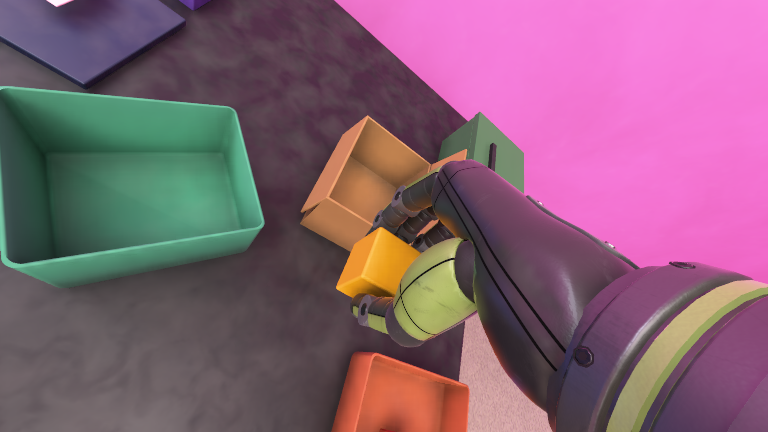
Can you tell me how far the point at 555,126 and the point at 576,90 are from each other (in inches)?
5.09

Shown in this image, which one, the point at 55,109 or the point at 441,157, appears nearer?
the point at 55,109

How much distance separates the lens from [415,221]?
0.645 feet

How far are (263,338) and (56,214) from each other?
0.703 ft

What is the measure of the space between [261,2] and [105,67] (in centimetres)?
27.7

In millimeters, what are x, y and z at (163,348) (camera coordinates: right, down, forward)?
(-202, 122, 256)

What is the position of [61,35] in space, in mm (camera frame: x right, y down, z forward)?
(-331, -185, 286)

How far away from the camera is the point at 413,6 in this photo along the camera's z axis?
2.547 feet

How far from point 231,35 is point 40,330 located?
0.408 m

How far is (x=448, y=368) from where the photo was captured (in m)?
0.423

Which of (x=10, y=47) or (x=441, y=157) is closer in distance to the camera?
(x=10, y=47)

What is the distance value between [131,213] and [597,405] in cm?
36.6

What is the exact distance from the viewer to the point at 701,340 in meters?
0.047

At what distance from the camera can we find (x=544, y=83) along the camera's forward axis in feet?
2.768

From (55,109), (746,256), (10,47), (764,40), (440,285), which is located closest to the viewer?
(440,285)

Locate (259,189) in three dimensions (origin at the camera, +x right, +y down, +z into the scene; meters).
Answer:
(-0.159, -0.034, 0.356)

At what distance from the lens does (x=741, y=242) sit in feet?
3.667

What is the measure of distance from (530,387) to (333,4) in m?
0.710

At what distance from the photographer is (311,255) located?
365 millimetres

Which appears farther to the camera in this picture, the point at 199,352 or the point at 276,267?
the point at 276,267

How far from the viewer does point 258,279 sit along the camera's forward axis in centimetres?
32.0

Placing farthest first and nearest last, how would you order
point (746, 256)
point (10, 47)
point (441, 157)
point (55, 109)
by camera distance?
point (746, 256), point (441, 157), point (10, 47), point (55, 109)

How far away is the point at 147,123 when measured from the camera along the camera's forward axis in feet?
0.853
